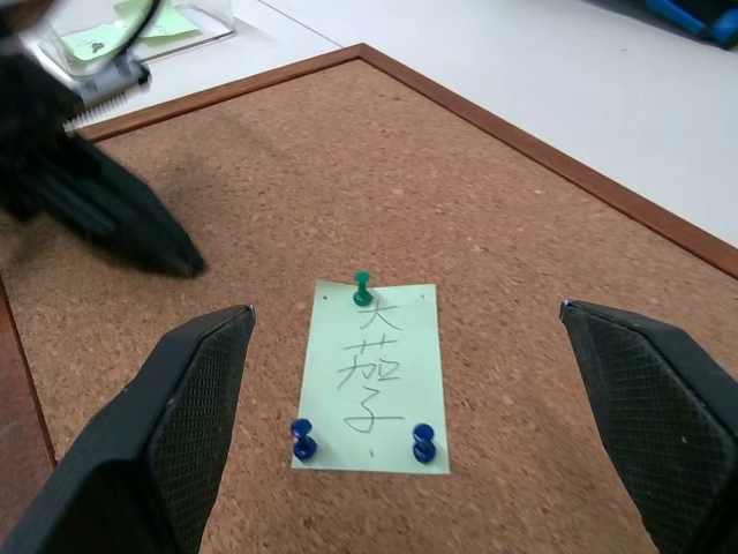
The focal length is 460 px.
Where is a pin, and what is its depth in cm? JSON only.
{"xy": [306, 447], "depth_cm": 14.2}
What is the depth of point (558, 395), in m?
0.159
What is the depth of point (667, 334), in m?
0.076
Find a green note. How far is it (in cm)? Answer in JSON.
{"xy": [373, 380], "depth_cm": 16.1}
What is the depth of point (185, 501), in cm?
6.6
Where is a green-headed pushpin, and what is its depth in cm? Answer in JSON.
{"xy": [362, 297], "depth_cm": 18.3}
